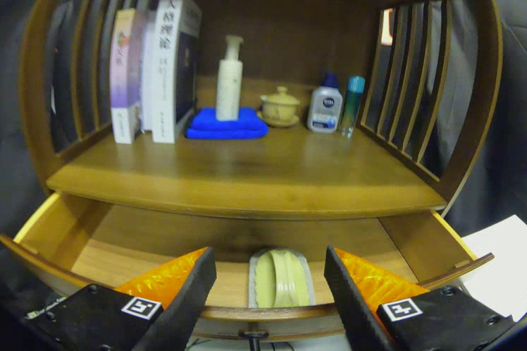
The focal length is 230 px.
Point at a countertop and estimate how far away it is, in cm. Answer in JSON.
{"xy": [257, 175], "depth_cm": 27.0}
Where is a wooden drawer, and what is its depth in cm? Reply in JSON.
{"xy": [116, 243], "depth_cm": 25.5}
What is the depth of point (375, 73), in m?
0.463
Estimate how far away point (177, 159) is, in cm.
28.2
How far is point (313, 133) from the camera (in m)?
0.450
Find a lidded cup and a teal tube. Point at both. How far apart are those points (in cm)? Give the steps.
Lidded cup: pixel (280, 106), depth ≈ 42.1 cm
Teal tube: pixel (352, 102), depth ≈ 43.8 cm
Offset in the image plane ≈ 14.9 cm
Depth offset = 43.8 − 42.1 = 1.7 cm
Straight-line distance = √(offset in the image plane² + depth offset²) = √(14.9² + 1.7²) = 15.0 cm
